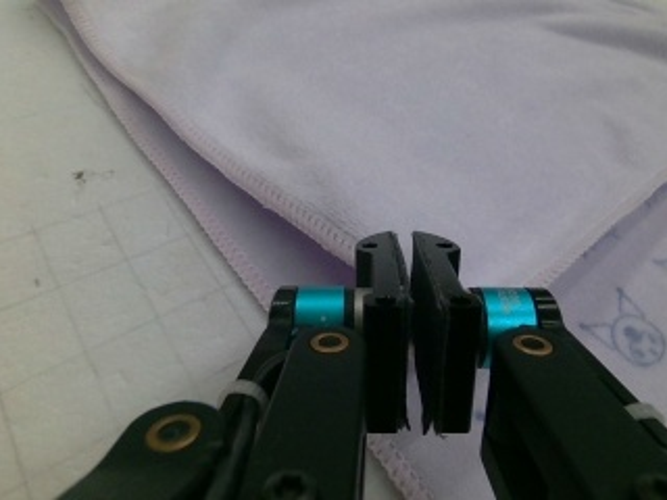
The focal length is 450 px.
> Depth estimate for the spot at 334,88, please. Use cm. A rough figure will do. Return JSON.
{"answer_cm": 21}
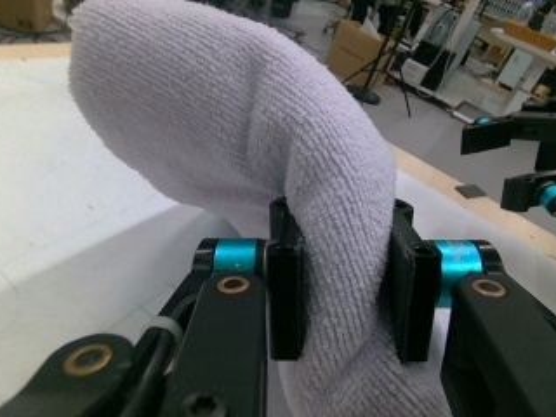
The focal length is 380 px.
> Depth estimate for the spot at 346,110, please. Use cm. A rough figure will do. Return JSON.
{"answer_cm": 9}
